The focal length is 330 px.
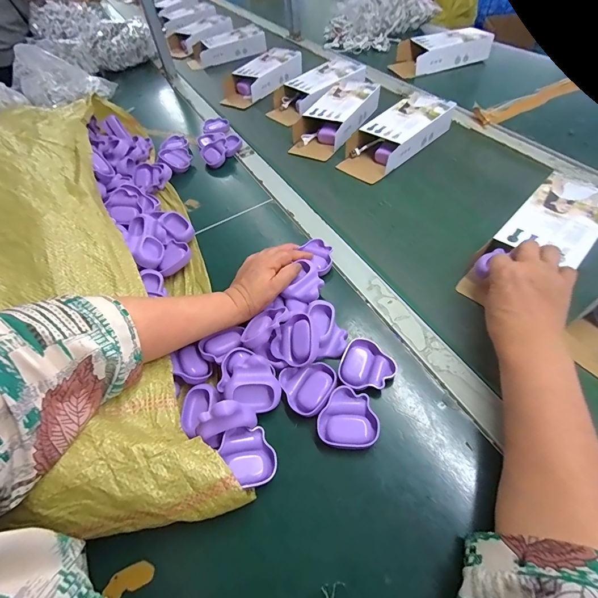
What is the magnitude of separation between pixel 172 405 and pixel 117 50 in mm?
1159

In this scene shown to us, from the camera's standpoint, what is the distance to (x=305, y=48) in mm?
998

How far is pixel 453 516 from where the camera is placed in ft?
1.000

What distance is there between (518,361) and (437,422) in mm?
102

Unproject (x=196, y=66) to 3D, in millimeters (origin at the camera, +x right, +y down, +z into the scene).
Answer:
(-323, -734, 1041)

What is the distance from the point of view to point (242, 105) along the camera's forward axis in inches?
33.35

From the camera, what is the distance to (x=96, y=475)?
0.275m

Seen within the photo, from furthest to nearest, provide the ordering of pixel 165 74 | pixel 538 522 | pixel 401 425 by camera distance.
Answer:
1. pixel 165 74
2. pixel 401 425
3. pixel 538 522

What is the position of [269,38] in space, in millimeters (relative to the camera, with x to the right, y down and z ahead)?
(-100, -874, 1109)

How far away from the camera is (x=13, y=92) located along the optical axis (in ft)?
2.860

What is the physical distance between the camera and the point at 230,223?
1.911 ft

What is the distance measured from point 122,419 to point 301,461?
0.603 ft

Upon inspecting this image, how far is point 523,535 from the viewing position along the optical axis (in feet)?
0.805

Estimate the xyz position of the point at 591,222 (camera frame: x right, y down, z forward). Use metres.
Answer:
(0.375, -0.099, 0.424)

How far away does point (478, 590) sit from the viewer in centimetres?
24.9

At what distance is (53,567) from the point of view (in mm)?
243

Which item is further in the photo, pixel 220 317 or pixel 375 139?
pixel 375 139

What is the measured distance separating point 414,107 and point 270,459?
663 millimetres

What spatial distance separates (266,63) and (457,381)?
883mm

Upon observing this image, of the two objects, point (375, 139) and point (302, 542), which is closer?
point (302, 542)

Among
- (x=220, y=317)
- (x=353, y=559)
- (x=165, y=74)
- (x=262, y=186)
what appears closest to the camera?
(x=353, y=559)

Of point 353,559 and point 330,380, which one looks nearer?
point 353,559

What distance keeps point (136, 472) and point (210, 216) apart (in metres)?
0.437
